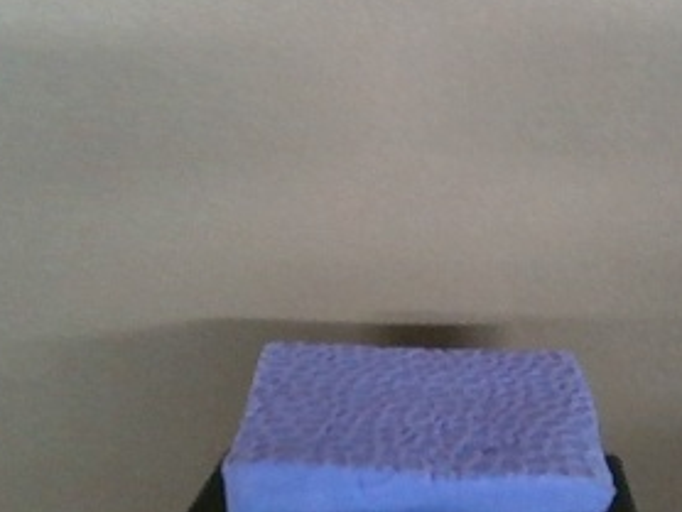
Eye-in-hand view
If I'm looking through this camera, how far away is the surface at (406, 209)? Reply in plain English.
Roughly 20.3 centimetres from the viewpoint.
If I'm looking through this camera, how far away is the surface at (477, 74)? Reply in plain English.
Roughly 19.3 centimetres from the viewpoint.
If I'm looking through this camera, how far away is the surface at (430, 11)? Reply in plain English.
Roughly 19.0 centimetres from the viewpoint.
